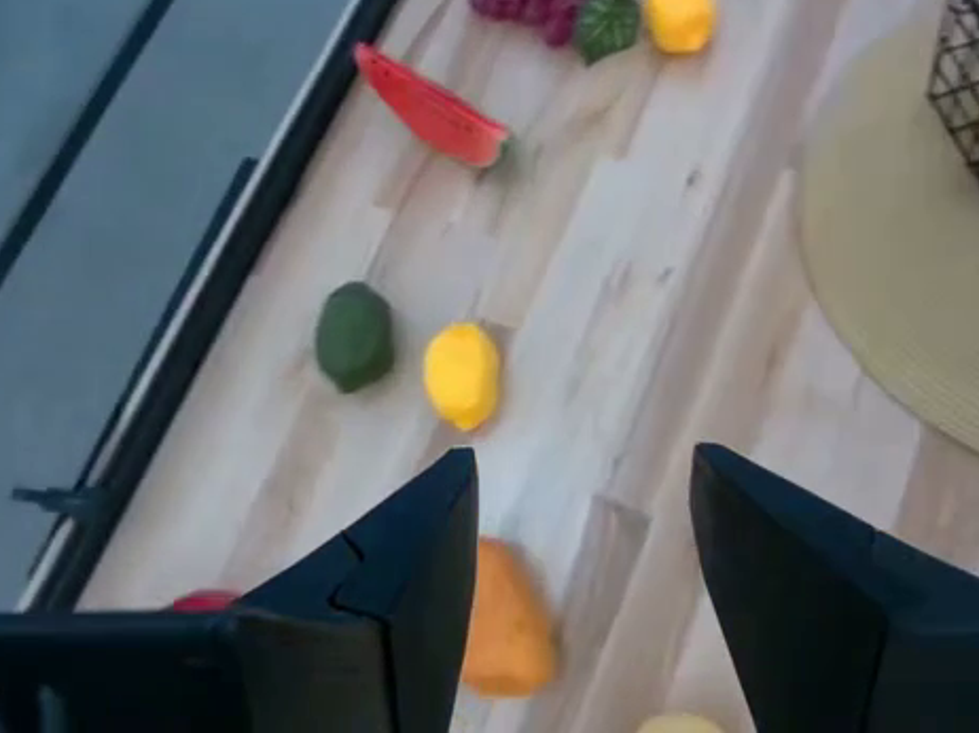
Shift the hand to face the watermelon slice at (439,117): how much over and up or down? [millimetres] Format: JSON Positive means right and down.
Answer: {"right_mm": -70, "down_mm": -51}
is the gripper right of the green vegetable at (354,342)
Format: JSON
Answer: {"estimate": true}
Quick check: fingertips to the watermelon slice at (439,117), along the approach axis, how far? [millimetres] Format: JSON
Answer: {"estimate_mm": 431}
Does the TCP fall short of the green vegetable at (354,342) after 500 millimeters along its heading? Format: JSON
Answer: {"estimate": false}
